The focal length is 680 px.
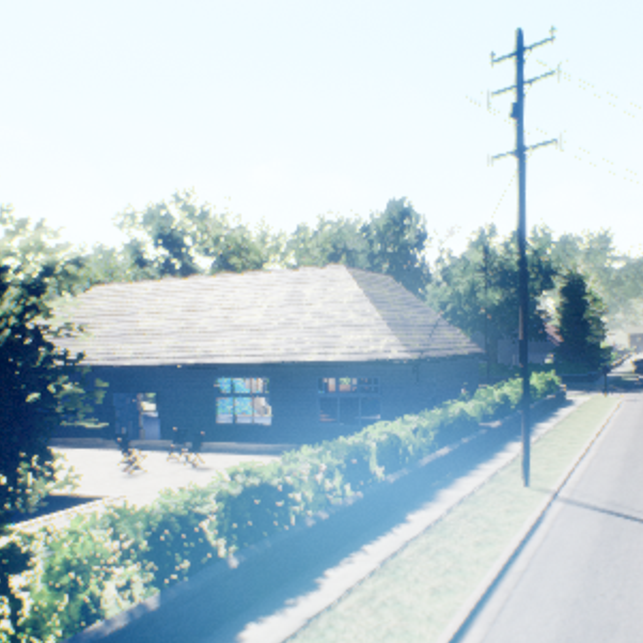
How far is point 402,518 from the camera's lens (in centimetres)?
1519

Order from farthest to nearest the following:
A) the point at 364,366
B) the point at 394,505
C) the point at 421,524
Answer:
the point at 364,366 → the point at 394,505 → the point at 421,524

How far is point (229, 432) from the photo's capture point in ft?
97.6

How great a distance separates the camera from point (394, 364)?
25.8 m

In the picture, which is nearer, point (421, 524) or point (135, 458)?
point (421, 524)

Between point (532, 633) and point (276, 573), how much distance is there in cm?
448

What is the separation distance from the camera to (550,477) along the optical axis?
737 inches

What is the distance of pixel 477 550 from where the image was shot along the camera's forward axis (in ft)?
40.9

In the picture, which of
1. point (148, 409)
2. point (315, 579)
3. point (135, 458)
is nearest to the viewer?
point (315, 579)

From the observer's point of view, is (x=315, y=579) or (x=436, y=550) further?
(x=436, y=550)

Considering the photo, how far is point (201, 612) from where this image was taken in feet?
31.8

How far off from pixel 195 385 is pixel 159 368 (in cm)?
181

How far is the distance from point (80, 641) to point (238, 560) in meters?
3.07

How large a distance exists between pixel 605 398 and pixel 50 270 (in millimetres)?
39424

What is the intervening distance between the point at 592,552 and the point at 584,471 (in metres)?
8.23

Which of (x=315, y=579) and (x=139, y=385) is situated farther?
(x=139, y=385)

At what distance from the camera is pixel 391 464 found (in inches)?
688

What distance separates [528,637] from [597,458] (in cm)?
1467

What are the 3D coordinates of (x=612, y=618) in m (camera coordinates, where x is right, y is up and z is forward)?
(4.25, -4.36, 9.19)

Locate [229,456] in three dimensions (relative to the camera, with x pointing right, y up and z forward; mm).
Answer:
(-3370, -5287, 26132)

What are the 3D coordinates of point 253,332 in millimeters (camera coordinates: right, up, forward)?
(-2859, -693, 30827)

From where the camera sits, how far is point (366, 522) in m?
14.7

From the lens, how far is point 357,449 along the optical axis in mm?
15771
